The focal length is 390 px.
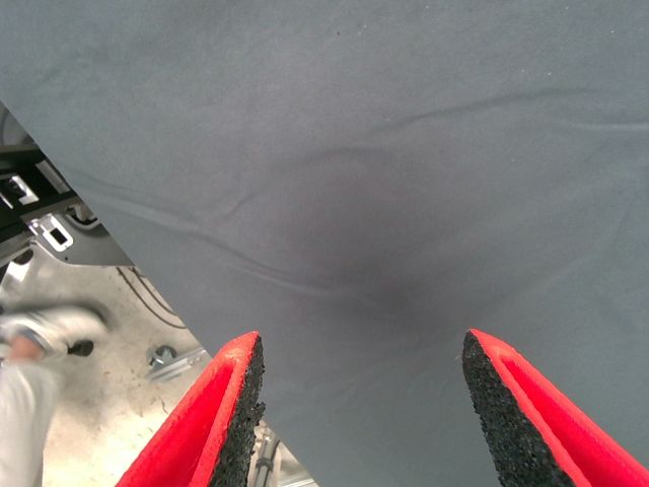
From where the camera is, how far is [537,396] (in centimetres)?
7.2

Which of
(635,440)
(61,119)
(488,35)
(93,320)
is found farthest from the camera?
(93,320)

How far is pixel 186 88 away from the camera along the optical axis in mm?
217

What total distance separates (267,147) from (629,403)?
1.024 ft

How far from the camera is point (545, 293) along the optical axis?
0.823ft

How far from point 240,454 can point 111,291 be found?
1546mm

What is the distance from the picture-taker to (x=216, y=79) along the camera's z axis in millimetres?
213

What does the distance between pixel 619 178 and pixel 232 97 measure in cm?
22.2

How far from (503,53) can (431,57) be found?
0.04m

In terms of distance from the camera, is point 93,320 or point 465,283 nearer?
point 465,283

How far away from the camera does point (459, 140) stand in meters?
0.22

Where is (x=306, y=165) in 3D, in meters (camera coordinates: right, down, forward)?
(-0.011, -0.050, 0.230)

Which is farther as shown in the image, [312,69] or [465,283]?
[465,283]

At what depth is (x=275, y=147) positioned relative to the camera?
22.7cm

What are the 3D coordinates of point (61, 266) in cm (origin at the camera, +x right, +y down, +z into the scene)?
(-95.0, 5.6, 138.9)

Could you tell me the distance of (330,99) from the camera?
0.700ft

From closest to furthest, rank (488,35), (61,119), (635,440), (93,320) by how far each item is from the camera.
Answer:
(488,35), (61,119), (635,440), (93,320)

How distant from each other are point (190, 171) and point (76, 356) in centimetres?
169.0

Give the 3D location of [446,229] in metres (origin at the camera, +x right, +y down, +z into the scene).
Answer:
(0.074, -0.013, 0.239)

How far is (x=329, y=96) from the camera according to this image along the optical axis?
213mm

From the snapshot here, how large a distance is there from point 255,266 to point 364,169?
3.77 inches

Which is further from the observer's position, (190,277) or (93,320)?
(93,320)

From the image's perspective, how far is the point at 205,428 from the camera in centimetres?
7.1
